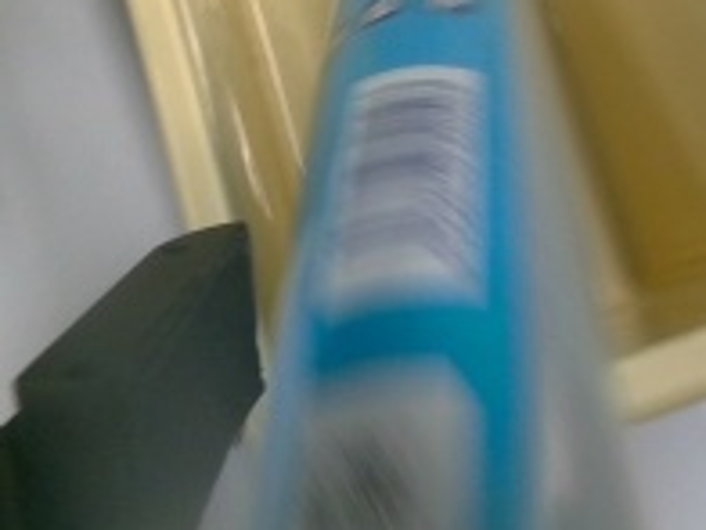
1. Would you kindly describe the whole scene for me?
A blue and whitish item with a barcode-like label is seen close up in front of the camera. Behind it is a yellowish container resting on a pale surface. A dark, angular gripper part comes in from the lower left.
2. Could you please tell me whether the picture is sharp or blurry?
The picture is quite blurry, especially around the item in the foreground.
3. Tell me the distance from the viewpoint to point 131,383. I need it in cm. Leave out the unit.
7.1
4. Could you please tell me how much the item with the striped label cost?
Sorry, I can't tell its price from the photo.
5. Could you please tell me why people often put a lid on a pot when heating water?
A lid keeps heat in, so the water boils sooner and less energy is used.
